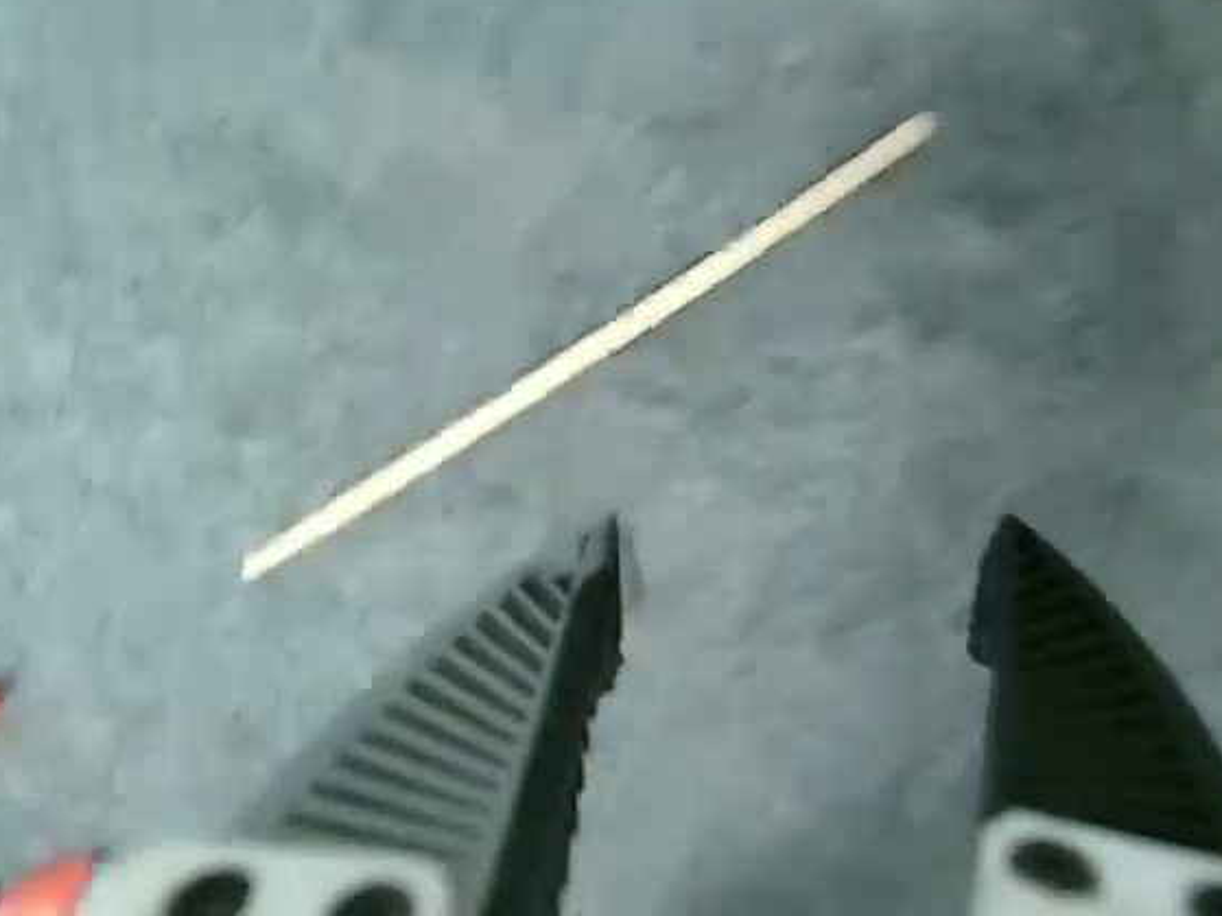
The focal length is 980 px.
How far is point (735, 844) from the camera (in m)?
0.266
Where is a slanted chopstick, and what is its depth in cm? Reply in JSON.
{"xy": [589, 350], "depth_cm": 23.2}
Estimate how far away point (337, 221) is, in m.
0.225
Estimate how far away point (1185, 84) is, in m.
0.220
